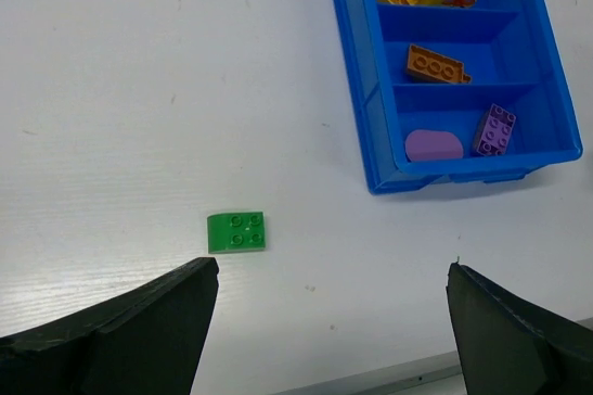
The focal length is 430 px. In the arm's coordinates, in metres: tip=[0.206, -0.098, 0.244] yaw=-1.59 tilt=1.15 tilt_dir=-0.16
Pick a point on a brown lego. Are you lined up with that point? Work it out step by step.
Brown lego: at (427, 66)
Spot straight below the gripper: (260, 305)
Gap right in the image ≈ 0.154 m
Gap up in the image ≈ 0.245 m
Image right, in the arm's axes = (cos(yaw), sin(yaw)) = (cos(-1.59), sin(-1.59)) = (-0.019, -1.000)
Image up, in the arm's axes = (-sin(yaw), cos(yaw)) = (1.000, -0.019)
Move = gap right * image right + gap up * image up = 0.154 * (-0.019, -1.000) + 0.245 * (1.000, -0.019) = (0.242, -0.159) m
Target = tip + move = (0.206, -0.098) + (0.242, -0.159) = (0.448, -0.257) m
Distance to move = sqrt(0.242^2 + (-0.159)^2) = 0.290 m
Lined up (within 0.02 m)? 0.290 >= 0.02, so no
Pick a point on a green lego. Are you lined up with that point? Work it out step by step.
Green lego: at (234, 230)
Spot straight below the gripper: (260, 305)
Gap right in the image ≈ -0.027 m
Gap up in the image ≈ 0.060 m
Image right, in the arm's axes = (cos(yaw), sin(yaw)) = (cos(-1.59), sin(-1.59)) = (-0.019, -1.000)
Image up, in the arm's axes = (-sin(yaw), cos(yaw)) = (1.000, -0.019)
Move = gap right * image right + gap up * image up = -0.027 * (-0.019, -1.000) + 0.060 * (1.000, -0.019) = (0.061, 0.026) m
Target = tip + move = (0.206, -0.098) + (0.061, 0.026) = (0.267, -0.072) m
Distance to move = sqrt(0.061^2 + 0.026^2) = 0.066 m
Lined up (within 0.02 m)? 0.066 >= 0.02, so no
